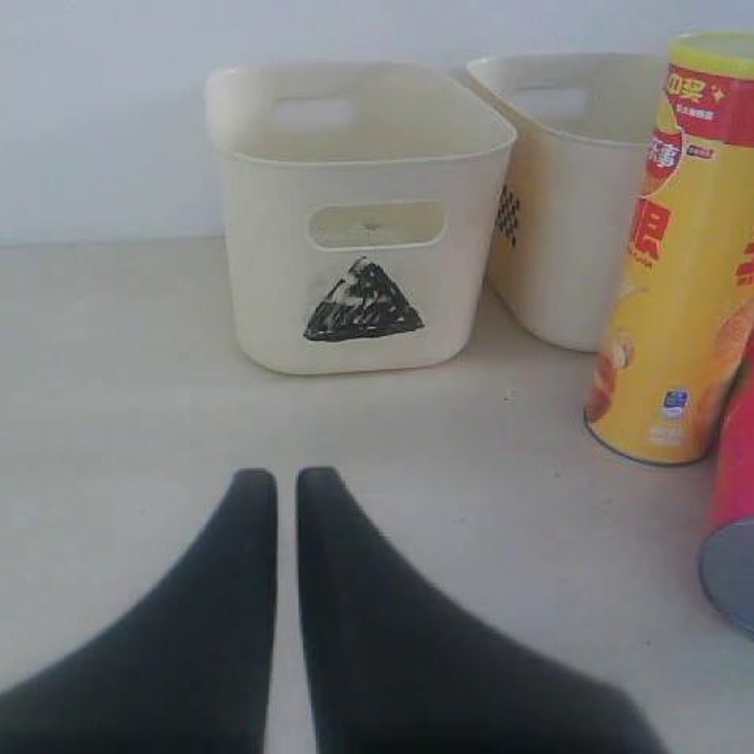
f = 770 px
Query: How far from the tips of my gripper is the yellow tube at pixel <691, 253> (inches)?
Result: About 12 in.
